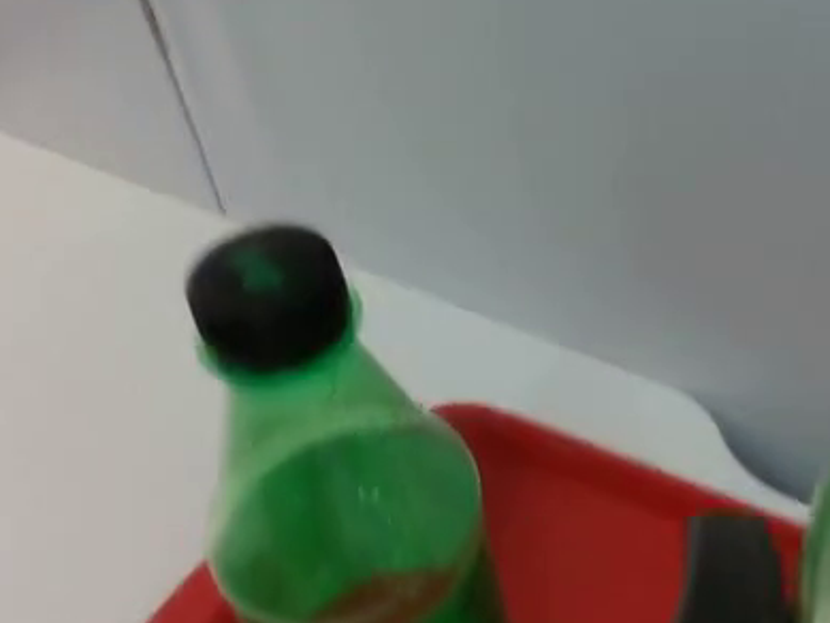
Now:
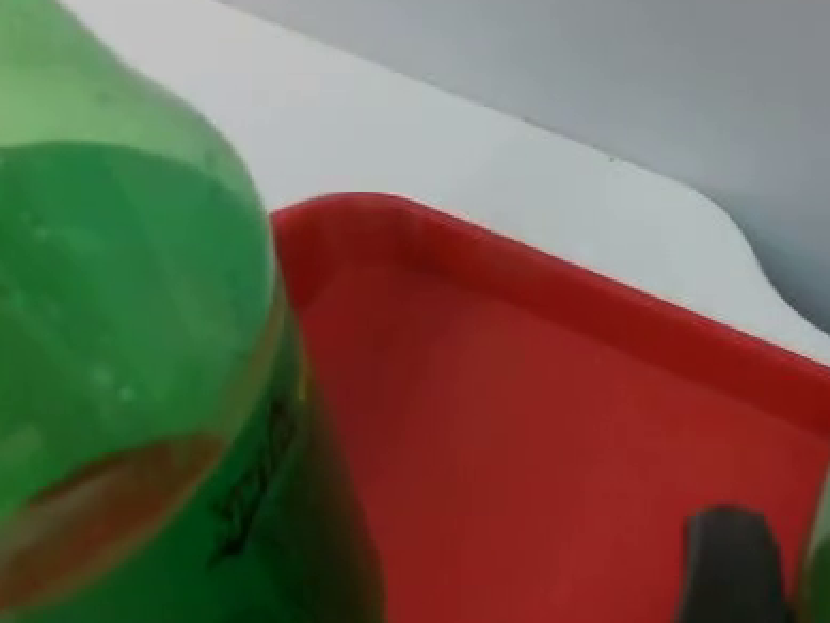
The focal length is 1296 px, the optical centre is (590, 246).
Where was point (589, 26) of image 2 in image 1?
[609, 290]
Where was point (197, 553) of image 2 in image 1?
[454, 610]
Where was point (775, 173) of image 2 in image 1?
[735, 382]
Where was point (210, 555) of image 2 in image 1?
[458, 611]
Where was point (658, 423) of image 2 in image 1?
[662, 553]
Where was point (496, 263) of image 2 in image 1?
[552, 449]
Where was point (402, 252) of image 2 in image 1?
[490, 443]
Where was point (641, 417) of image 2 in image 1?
[651, 549]
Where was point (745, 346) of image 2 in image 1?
[716, 501]
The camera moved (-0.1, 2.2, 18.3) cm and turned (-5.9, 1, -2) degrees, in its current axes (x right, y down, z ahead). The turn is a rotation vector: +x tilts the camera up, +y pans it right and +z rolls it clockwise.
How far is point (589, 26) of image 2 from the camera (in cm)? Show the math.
In image 1: (609, 290)
Lens distortion: small
With the camera's turn undone = (609, 290) rotated by (5.9, -1, 2) degrees = (587, 157)
Disparity in y = 157 - 26 = 131 px
Pixels from centre = 157 - 246 = -89 px
Depth = (focal length * move down - pixels from centre * move ahead) / disparity = (1296 * 2.2 - (-89) * 18.3) / 131 = (2851.2 - (-1628.7)) / 131 = 4479.9 / 131 = 34.2 cm
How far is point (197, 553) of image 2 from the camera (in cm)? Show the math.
In image 1: (454, 610)
Lens distortion: small
With the camera's turn undone = (454, 610) rotated by (5.9, -1, 2) degrees = (424, 465)
Disparity in x = 424 - 197 = 227 px
Pixels from centre = 424 - 590 = -166 px
Depth = (focal length * move right - pixels from centre * move ahead) / disparity = (1296 * (-0.1) - (-166) * 18.3) / 227 = (-129.6 - (-3037.8)) / 227 = 2908.2 / 227 = 12.8 cm
